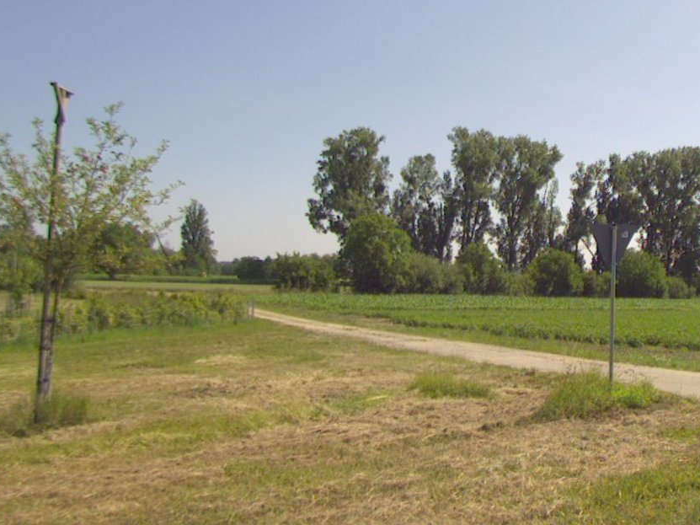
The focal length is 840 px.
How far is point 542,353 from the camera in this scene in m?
24.4

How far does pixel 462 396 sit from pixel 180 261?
475cm

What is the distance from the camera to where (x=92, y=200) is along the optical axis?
12052 millimetres

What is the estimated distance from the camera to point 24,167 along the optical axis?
10.5m

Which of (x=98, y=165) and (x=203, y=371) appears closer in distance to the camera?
(x=98, y=165)

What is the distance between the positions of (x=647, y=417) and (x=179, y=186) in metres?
7.17

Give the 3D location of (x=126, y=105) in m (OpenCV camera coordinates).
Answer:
(-2.76, -1.89, 11.15)

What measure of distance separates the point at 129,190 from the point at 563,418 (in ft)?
21.1

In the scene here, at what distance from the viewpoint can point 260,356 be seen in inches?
940

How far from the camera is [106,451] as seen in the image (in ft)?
32.1

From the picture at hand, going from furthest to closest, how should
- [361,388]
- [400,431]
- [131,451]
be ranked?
[361,388] → [400,431] → [131,451]

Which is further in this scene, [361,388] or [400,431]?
[361,388]

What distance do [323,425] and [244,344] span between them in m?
17.1

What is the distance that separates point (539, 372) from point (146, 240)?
9.17 metres

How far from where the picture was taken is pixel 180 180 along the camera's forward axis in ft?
39.5

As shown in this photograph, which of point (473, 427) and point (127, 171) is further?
point (127, 171)

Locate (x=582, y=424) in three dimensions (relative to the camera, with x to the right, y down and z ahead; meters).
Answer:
(3.18, 2.13, 11.07)

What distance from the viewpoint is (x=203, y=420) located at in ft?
38.1

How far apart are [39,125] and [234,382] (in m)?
7.48

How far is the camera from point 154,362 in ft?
71.8

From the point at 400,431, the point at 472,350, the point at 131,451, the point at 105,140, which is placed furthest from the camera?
the point at 472,350

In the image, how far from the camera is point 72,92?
1174 centimetres

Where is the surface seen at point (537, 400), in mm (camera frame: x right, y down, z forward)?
(2873, 2048, 12525)
